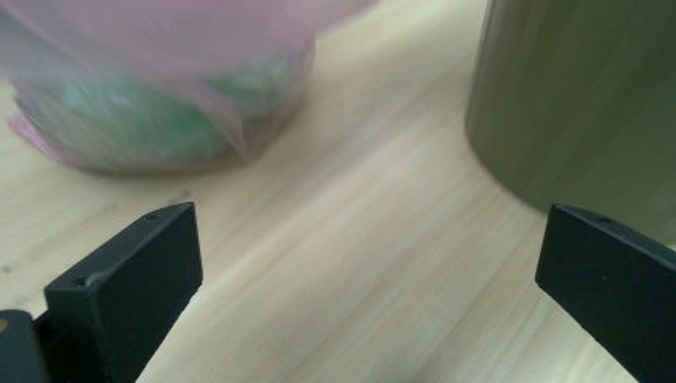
Depth to the surface at (673, 199), please. Tell me briefly. -> About 6.1 inches.
Depth estimate for the surface at (603, 332), please. Tell me briefly. -> 2.9 inches, roughly.
depth of the surface at (577, 342)
Tell me briefly. -> Around 6.2 inches.
how far between the surface at (505, 80) and the surface at (31, 149)
Tell me briefly. -> Roughly 12.4 inches.
How far would I have to move to get from the surface at (673, 199) to the surface at (537, 201) in a straight line? Tell me briefly. -> Looks like 2.2 inches.
camera to the surface at (537, 201) distance pls
Tell me briefly. -> Maybe 7.7 inches.
Please tell me whether the surface at (31, 149) or the surface at (505, 80) is farther from the camera. Tell me briefly. -> Looks like the surface at (31, 149).
How far does the surface at (535, 353) sit from the surface at (603, 332)? Answer in a sentence. -> I get 3.8 inches.
